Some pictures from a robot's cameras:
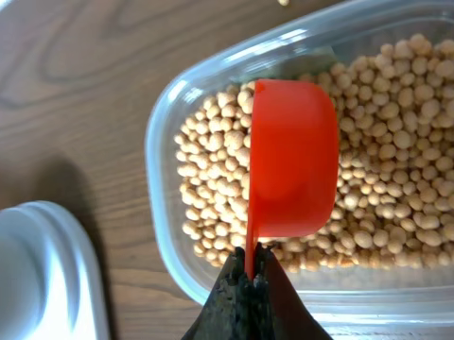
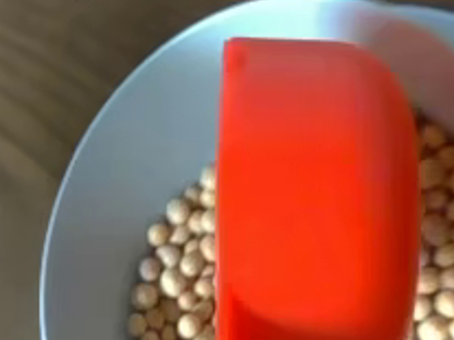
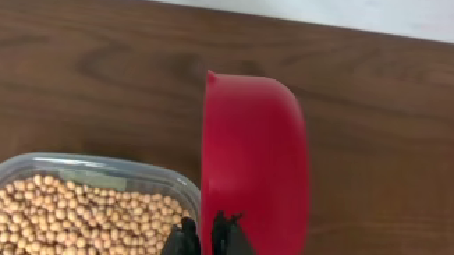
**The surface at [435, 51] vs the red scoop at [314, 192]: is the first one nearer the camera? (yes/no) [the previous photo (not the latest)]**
no

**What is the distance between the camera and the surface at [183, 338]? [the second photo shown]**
Close to 187 millimetres.

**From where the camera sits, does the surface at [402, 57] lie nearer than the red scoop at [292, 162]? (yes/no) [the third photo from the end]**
no

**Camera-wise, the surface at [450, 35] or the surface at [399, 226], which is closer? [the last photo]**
Should be the surface at [399, 226].

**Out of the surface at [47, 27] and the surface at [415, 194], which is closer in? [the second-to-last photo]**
Should be the surface at [415, 194].

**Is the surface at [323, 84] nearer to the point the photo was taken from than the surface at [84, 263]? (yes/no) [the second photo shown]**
yes

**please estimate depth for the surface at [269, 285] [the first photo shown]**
The camera is 71 millimetres from the surface at [269, 285].

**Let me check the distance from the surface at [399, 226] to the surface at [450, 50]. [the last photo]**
Looks like 268 millimetres.

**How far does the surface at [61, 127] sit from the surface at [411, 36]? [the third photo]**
It's about 442 millimetres.

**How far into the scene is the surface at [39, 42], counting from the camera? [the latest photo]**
Looks like 427 millimetres.

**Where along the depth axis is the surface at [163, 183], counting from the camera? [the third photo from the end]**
It's 159 millimetres away.

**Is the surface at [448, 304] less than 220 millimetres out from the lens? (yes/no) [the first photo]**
yes

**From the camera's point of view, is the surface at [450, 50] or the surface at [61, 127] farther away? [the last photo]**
That would be the surface at [450, 50].

